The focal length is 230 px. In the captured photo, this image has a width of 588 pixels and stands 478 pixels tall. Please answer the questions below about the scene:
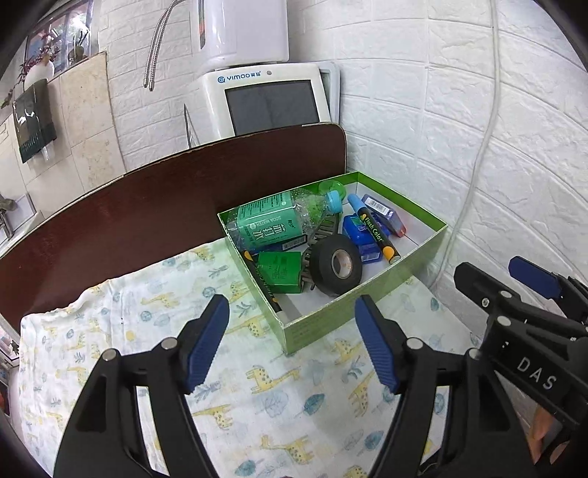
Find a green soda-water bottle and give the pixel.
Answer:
(268, 221)

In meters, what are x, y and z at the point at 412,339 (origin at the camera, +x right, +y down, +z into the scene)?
(0.045, 0.038, 0.072)

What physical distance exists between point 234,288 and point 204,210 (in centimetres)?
11.8

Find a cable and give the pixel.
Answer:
[478, 166]

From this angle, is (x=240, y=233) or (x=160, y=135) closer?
(x=240, y=233)

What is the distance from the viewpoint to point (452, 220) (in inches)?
10.41

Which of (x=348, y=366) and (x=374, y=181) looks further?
(x=374, y=181)

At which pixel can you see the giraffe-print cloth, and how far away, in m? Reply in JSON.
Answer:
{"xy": [147, 331], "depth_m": 0.231}

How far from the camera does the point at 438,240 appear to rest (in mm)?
272

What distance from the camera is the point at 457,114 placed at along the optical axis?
0.638ft

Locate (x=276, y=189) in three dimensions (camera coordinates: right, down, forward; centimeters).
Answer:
(-3.0, -8.1, 34.8)

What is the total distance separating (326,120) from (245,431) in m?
0.466

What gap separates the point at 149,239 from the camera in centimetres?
27.7

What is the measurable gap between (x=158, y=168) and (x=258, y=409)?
0.298 m

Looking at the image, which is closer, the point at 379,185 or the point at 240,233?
the point at 240,233

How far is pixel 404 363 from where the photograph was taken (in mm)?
65

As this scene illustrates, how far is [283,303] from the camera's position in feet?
0.883

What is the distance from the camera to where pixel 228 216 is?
12.34 inches

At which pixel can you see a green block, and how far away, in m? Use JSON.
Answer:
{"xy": [279, 272], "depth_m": 0.280}

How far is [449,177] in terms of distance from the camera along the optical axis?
246mm

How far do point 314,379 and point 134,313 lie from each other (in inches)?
10.14

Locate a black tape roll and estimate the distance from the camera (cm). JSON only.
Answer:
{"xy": [336, 263], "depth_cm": 26.0}

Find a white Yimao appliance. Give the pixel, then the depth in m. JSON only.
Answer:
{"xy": [268, 99], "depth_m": 0.309}
